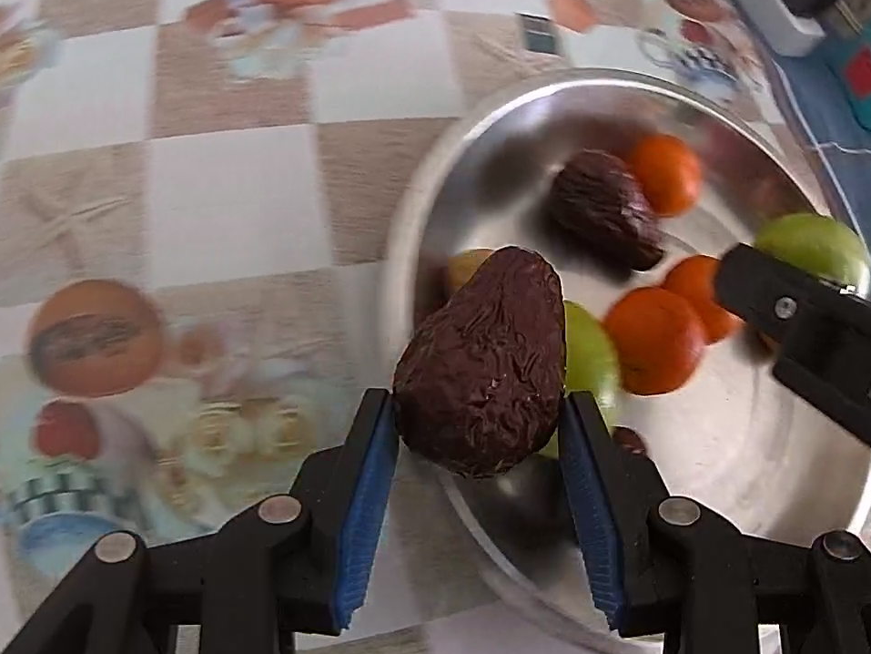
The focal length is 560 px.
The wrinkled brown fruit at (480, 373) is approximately 0.033m in width.
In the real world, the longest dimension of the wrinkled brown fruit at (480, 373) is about 0.050m.
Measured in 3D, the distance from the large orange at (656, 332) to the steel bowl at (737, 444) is 0.080m.
